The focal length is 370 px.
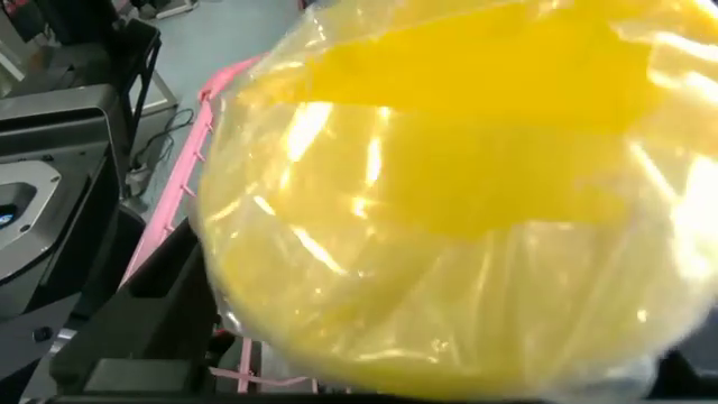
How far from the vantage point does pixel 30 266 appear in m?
0.284

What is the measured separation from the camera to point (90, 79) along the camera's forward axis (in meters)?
0.448

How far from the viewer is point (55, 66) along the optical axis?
47.4cm

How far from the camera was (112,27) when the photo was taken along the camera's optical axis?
49.9 cm

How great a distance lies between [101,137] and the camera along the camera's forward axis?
395 millimetres

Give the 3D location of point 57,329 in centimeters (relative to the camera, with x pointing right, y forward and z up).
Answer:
(-23.0, 27.9, -9.8)

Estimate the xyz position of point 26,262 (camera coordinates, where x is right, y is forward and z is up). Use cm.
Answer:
(-25.8, 28.3, -4.7)

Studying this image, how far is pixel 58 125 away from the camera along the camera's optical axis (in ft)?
1.298

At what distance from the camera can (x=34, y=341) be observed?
259 mm

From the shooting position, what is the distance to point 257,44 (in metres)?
2.133

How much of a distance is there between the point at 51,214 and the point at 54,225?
0.036ft

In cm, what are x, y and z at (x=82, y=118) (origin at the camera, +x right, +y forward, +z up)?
(-30.1, 39.8, 9.0)

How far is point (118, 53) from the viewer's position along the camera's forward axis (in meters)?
0.486

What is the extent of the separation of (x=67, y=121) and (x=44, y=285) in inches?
8.23

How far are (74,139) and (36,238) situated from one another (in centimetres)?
14.5
